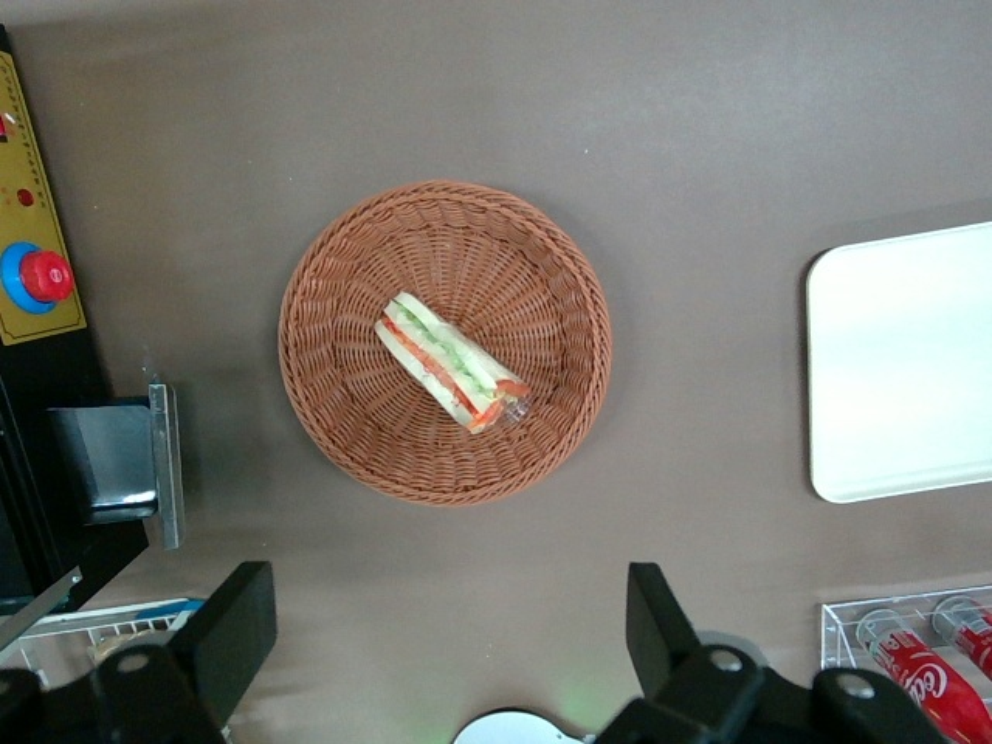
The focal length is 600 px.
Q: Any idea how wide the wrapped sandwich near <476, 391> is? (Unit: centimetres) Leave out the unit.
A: 5.2
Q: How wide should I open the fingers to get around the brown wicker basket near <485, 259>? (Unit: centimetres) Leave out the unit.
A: 29.1
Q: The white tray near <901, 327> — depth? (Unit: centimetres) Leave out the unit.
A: 57.9
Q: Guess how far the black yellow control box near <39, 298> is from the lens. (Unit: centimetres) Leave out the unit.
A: 50.6
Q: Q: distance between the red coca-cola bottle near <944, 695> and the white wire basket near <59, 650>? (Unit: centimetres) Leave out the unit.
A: 94.1
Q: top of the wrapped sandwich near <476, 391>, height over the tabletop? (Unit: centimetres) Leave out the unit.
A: 13.0
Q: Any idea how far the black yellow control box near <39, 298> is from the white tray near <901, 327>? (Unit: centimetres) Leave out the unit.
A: 78.3
